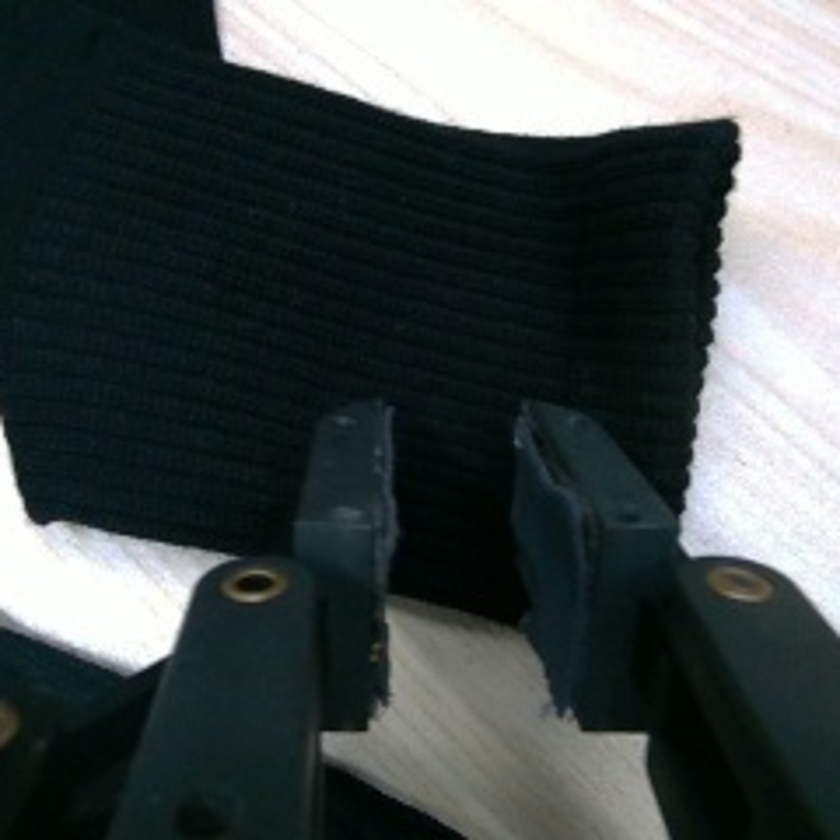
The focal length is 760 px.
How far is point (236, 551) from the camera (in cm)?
9.5
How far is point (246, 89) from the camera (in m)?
0.108
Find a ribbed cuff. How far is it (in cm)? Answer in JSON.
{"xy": [344, 299], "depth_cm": 10.1}
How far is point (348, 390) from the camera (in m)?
0.099
